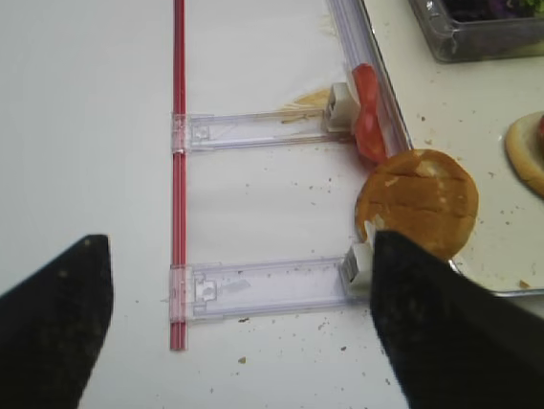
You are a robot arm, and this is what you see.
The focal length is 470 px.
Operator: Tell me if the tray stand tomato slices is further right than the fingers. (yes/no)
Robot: Yes
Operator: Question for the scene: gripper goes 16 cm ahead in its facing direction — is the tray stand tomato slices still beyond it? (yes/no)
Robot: Yes
